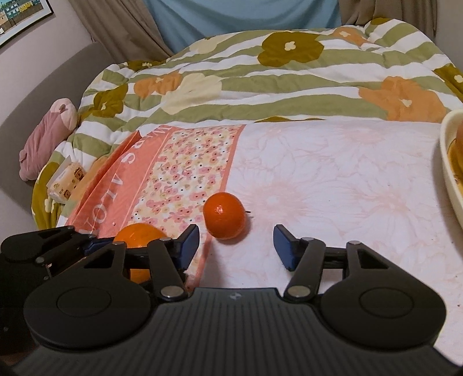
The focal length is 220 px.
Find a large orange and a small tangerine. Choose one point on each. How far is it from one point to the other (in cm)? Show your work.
Large orange: pixel (139, 236), depth: about 14.1 cm
Small tangerine: pixel (224, 216), depth: about 15.8 cm
Offset across the image: about 6.2 cm
Depth offset = 15.8 - 14.1 = 1.7 cm
Straight-line distance = sqrt(offset across the image^2 + depth offset^2) = sqrt(6.2^2 + 1.7^2) = 6.4 cm
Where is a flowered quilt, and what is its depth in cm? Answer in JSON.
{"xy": [260, 87], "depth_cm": 62.2}
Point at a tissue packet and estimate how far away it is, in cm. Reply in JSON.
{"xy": [65, 182], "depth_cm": 55.9}
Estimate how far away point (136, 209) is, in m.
0.23
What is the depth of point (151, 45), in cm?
113.2
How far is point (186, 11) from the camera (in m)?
1.05
